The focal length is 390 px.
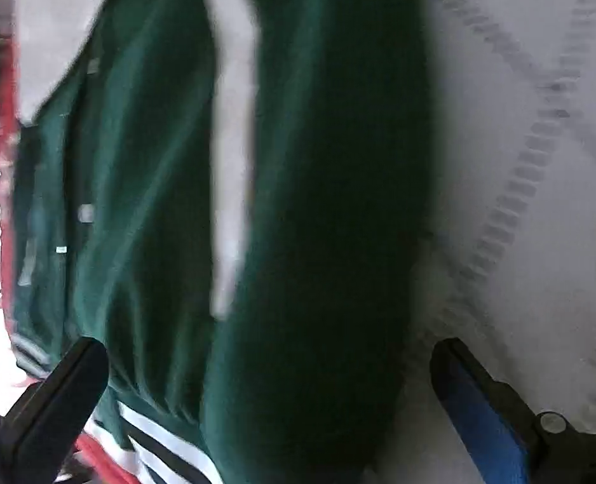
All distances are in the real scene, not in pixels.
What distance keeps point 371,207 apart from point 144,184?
0.445 ft

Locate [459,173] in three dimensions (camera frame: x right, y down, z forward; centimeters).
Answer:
(5.1, -2.1, 11.2)

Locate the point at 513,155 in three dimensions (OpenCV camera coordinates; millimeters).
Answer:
(65, -25, 100)

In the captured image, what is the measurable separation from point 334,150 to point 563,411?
4.27 inches

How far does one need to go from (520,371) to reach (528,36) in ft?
0.336

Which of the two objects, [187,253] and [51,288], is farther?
[51,288]

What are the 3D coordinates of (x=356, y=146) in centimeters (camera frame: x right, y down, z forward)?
(1.7, -2.7, 10.7)

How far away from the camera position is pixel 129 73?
0.676 ft

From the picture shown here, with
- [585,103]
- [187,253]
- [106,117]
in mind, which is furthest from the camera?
[106,117]

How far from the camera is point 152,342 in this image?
0.166 m

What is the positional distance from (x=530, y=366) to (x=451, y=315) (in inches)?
1.26

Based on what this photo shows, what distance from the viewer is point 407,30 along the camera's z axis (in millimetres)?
110

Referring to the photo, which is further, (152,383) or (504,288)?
(152,383)

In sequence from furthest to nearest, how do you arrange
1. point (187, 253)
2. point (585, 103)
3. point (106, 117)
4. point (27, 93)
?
point (27, 93) → point (106, 117) → point (187, 253) → point (585, 103)

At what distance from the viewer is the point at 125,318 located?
0.589 feet

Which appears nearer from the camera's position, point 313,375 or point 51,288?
point 313,375

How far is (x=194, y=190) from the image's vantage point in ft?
0.531

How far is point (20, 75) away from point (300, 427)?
1.707 ft

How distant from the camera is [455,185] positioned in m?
0.113

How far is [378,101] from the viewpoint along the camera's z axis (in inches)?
4.25

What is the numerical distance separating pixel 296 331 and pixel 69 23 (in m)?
0.393

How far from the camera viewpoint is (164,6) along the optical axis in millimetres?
187

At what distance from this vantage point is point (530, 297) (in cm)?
9.9
